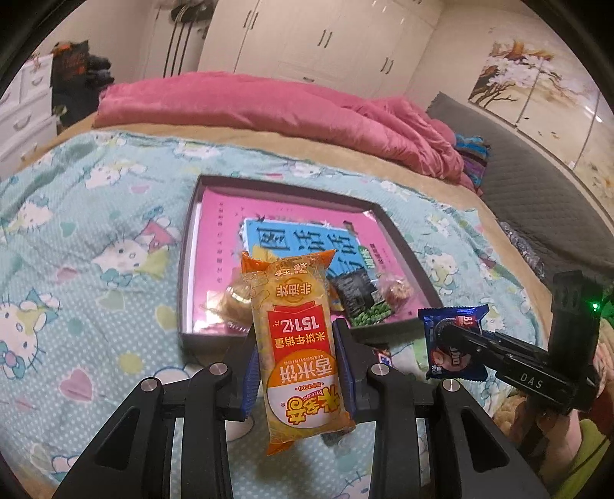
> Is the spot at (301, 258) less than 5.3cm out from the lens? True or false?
false
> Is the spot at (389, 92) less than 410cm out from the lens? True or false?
true
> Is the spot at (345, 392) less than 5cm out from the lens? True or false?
false
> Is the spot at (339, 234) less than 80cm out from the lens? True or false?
true
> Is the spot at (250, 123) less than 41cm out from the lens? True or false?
false
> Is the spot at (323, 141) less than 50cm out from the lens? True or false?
false
